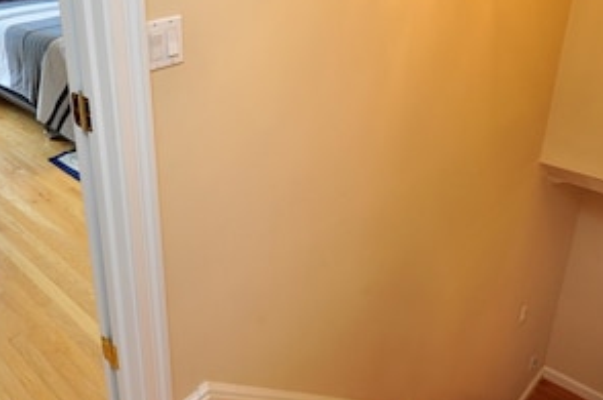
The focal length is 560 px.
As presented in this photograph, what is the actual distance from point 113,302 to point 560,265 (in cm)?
364

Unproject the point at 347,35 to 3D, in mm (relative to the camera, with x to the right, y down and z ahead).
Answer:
(125, -467, 1579)

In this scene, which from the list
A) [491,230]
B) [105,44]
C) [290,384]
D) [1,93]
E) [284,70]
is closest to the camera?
[105,44]

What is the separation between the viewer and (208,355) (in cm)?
160

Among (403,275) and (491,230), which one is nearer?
(403,275)

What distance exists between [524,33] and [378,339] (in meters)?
1.49

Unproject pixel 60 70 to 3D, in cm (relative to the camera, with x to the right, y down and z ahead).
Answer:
(-149, -79, 320)

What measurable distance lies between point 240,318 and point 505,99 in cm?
176

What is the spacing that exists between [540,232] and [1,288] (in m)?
3.04

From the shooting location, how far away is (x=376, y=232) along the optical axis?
2.14m

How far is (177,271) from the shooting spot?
1385mm

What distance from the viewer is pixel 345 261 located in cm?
202

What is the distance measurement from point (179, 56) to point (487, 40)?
5.27 feet

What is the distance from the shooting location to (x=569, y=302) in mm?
4464

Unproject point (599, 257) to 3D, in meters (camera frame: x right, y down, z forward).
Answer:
(1.92, 0.33, 4.22)

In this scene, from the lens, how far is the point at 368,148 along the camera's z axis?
6.22 ft

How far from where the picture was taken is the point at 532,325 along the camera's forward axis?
426 cm

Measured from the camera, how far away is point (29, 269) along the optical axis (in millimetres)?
2380

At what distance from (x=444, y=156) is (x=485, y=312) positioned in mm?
1370

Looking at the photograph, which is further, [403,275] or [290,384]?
[403,275]

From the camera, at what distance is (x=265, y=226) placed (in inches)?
62.3

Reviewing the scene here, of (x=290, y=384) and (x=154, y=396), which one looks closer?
(x=154, y=396)

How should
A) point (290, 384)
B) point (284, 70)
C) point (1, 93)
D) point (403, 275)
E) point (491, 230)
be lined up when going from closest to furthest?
point (284, 70)
point (290, 384)
point (403, 275)
point (491, 230)
point (1, 93)
